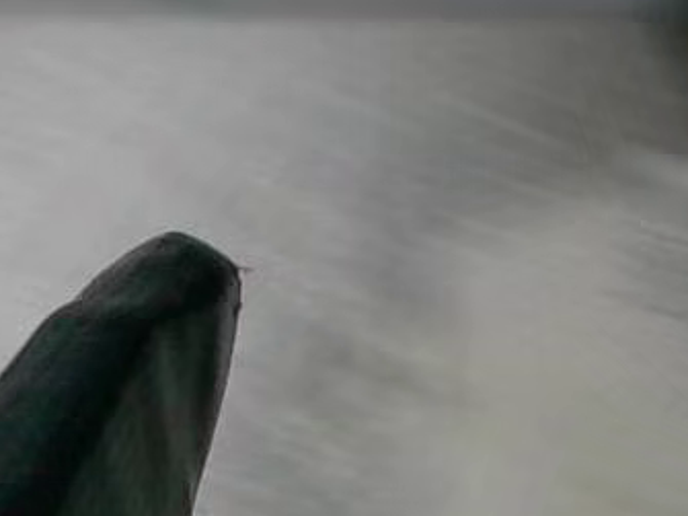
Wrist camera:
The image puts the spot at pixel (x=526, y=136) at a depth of 91cm.
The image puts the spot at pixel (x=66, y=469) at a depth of 6cm.
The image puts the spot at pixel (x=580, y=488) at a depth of 35cm.
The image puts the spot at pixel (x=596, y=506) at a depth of 33cm.
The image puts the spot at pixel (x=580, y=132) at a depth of 91cm.
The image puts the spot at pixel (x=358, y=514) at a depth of 53cm.
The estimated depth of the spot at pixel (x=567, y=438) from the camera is 37cm.
